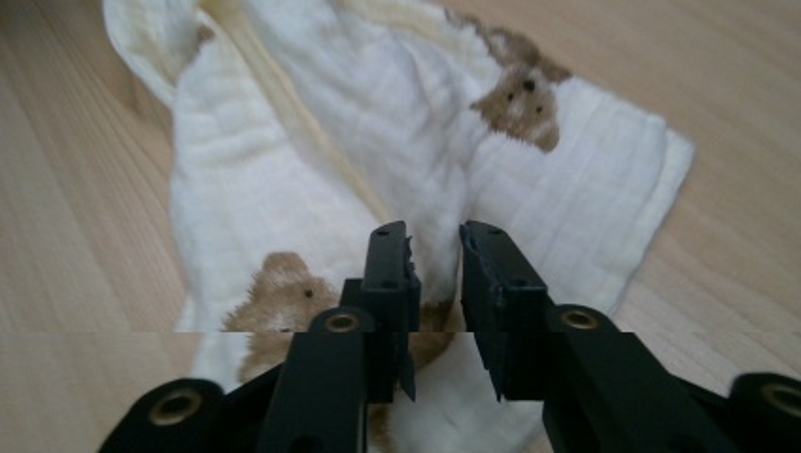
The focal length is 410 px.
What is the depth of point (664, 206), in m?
0.14
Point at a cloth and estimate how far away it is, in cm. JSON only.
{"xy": [374, 112], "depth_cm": 13.0}
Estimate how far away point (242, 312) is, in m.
0.11
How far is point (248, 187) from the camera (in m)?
0.12
